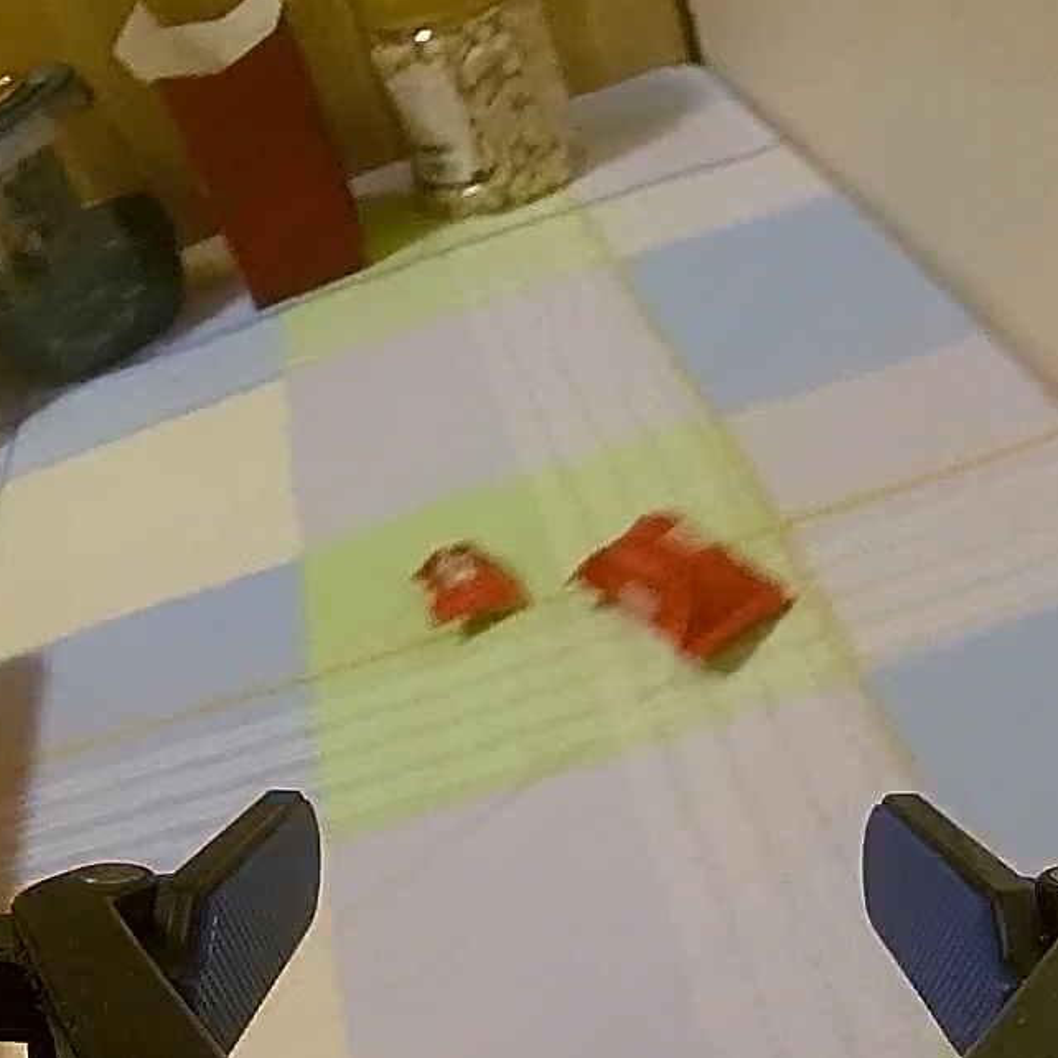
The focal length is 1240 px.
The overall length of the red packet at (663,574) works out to 0.054 meters.
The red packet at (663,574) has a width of 0.034 meters.
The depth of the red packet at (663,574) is 0.399 meters.
